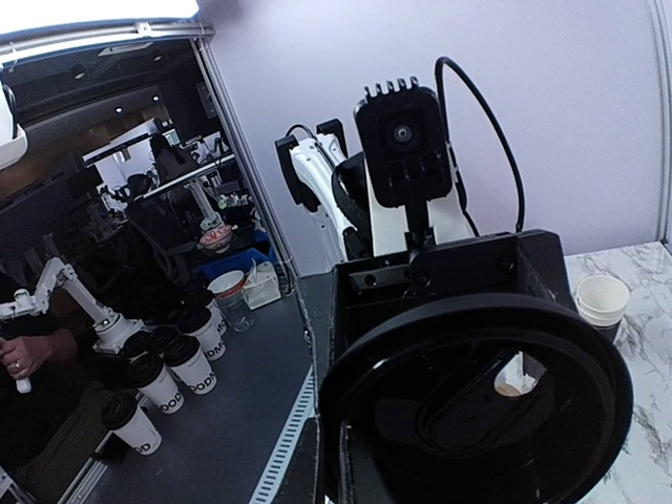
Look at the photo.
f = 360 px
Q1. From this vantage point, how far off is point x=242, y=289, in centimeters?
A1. The depth is 95.8 cm.

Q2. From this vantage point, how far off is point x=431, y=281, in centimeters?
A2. The depth is 16.2 cm.

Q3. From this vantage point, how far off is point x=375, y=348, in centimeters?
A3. The depth is 8.0 cm.

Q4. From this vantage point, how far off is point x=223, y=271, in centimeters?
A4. The depth is 108.7 cm.

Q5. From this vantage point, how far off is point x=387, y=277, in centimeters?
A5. The depth is 17.9 cm.

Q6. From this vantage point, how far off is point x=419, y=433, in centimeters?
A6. The depth is 9.4 cm.

